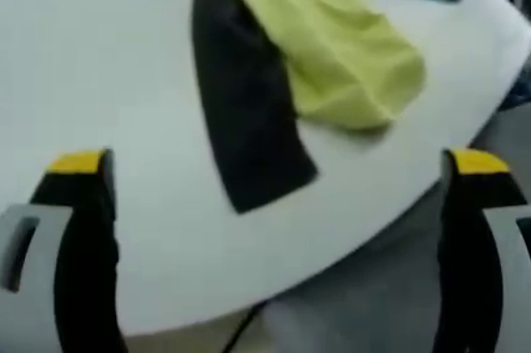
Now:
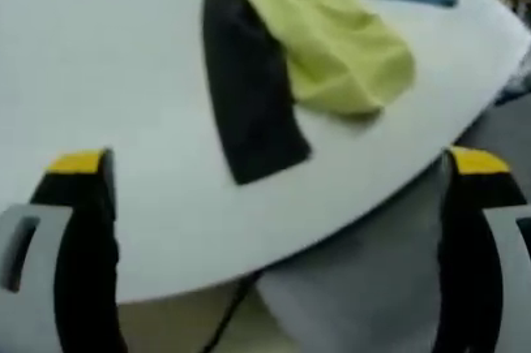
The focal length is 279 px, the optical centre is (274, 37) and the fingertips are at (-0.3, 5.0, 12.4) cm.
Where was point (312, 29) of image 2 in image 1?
[315, 33]
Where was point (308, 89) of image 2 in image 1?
[312, 101]
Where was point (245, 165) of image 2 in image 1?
[244, 190]
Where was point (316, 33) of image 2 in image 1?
[319, 37]
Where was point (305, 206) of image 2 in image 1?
[311, 232]
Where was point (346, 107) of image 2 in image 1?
[354, 122]
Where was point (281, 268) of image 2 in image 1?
[287, 297]
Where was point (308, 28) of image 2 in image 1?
[311, 31]
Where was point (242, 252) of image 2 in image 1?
[243, 284]
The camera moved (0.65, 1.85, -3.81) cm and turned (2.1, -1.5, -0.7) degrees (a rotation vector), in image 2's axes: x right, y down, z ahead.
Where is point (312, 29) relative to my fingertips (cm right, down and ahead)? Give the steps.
Match in image 1: (315, 33)
Lens distortion: small
With the camera's turn undone = (315, 33) rotated by (-2.1, 1.5, 0.7) degrees = (322, 44)
Shift in y = 44 - 29 = 15 px
Pixels from centre = 44 - 37 = 7 px
Depth = (focal length · move down - pixels from centre · move ahead) / shift = (279 · 1.85 - 7 · (-3.81)) / 15 = (516.15 - (-26.67)) / 15 = 542.82 / 15 = 36.2 cm
Right of the camera = (x - centre x) · depth / focal length = (312 - 274) · 36.2 / 279 = 4.9 cm
Down from the camera = (y - centre y) · depth / focal length = (29 - 37) · 36.2 / 279 = -1.0 cm
From the fingertips = (right, down, depth) - fingertips = (4.9, -1.0, 36.2) - (-0.3, 5.0, 12.4) = (5.2, -6.0, 23.8) cm
Would the fingertips close on that exact spot? no
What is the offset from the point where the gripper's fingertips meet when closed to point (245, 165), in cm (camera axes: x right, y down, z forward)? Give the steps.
Match in image 1: (244, 190)
Lens distortion: too large to triangulate
Depth ≈ 25.8 cm
Right of the camera ≈ -3.0 cm
Down from the camera ≈ 12.8 cm
From the fingertips = (right, down, depth) - fingertips = (-3.0, 12.8, 25.8) - (-0.3, 5.0, 12.4) = (-2.7, 7.8, 13.4) cm
Would the fingertips close on that exact spot? no
